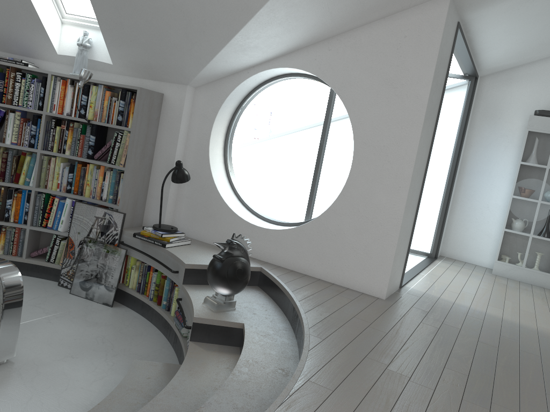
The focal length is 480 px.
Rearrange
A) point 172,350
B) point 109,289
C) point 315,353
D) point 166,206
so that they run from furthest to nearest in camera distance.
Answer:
point 166,206 → point 109,289 → point 172,350 → point 315,353

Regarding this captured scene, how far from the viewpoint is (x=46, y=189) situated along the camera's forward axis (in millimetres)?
4746

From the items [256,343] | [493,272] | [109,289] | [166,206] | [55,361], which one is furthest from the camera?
[493,272]

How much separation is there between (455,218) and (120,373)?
15.8 ft

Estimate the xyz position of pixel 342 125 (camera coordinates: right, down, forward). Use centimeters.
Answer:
(586, -574, 4103)

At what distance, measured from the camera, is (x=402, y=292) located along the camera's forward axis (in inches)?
166

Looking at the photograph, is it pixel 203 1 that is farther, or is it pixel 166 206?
pixel 166 206

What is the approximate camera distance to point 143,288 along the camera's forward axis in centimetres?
440

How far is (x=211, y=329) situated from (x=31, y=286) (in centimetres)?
230

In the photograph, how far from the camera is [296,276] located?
4088mm

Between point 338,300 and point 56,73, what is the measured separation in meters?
3.40

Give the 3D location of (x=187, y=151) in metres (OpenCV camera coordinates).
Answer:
(-0.88, -0.41, 4.78)

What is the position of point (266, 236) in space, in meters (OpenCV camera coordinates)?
(-0.08, 0.41, 4.37)

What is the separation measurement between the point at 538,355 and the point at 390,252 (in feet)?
4.02

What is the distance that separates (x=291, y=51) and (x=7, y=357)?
126 inches

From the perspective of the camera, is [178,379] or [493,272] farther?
[493,272]

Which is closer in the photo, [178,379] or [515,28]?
[178,379]

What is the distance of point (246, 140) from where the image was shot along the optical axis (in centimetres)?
3557

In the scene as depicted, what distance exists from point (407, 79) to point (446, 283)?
2.26m

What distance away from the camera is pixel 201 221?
4.70m

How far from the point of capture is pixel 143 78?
4.83 meters

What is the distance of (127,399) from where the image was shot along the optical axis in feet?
8.97

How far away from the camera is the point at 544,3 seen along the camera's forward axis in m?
4.18
